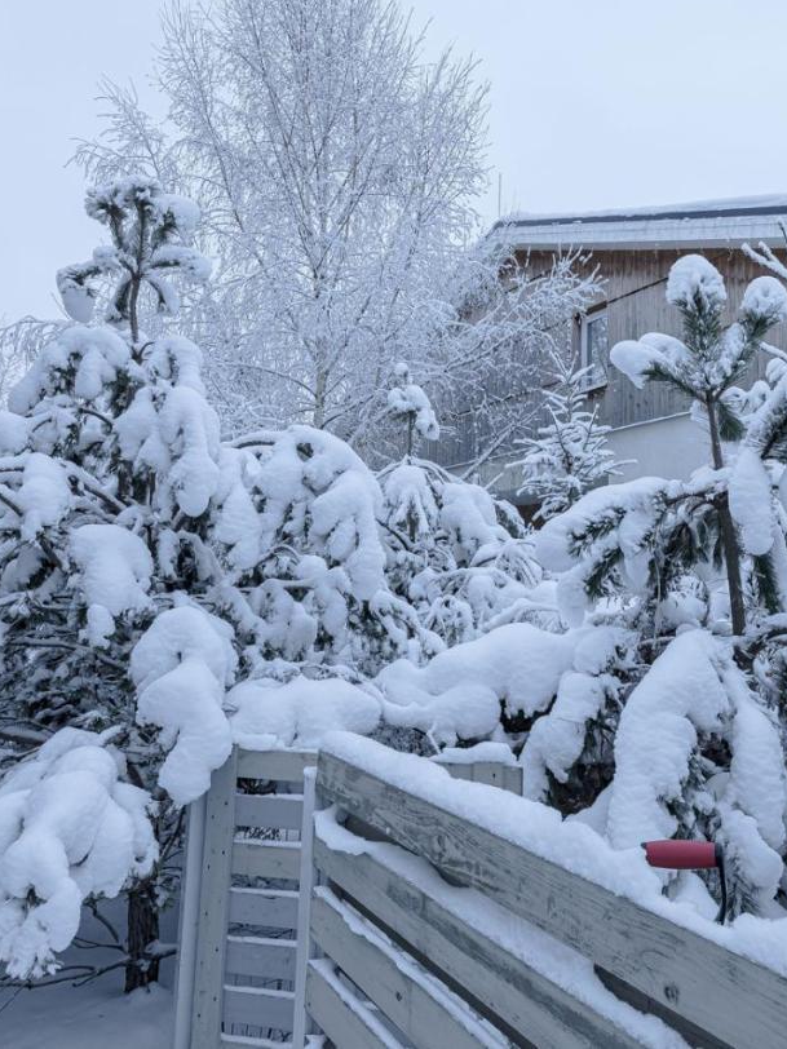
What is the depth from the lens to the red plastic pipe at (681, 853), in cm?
159.5
